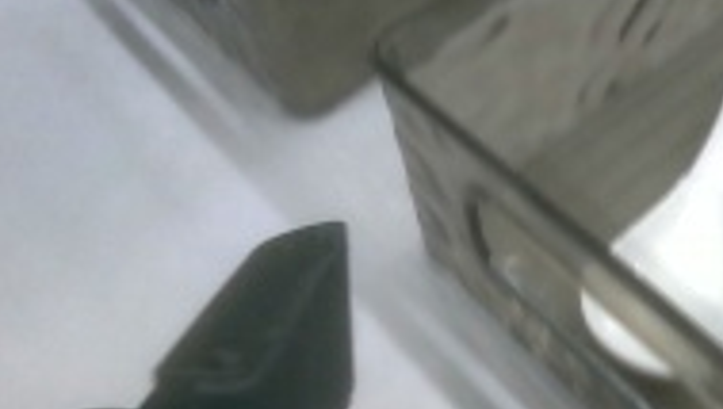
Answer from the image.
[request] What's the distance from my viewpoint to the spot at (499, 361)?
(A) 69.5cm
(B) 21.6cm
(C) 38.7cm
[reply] B
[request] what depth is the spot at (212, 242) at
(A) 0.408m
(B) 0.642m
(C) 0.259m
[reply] C
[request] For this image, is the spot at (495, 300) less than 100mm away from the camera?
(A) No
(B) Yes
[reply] A
